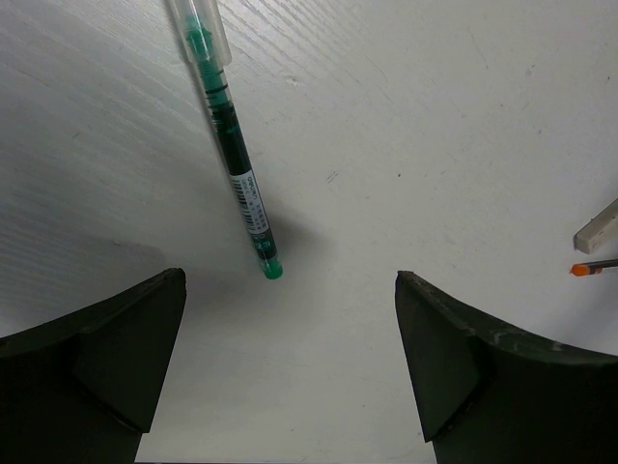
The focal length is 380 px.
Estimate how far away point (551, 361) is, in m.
0.061
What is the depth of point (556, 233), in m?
0.286
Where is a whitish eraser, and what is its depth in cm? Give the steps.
Location: (602, 227)
Edges: (593, 220), (609, 238)
Size in pixels = √((609 − 593)² + (238 − 220)²) = 24 px
True size ≈ 2.0 cm
Distance from the camera = focal length × true size / size in pixels = 380 × 2.0 / 24 = 31.7 cm
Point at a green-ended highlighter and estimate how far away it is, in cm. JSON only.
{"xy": [196, 16], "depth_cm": 12.3}
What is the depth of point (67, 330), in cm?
8.5
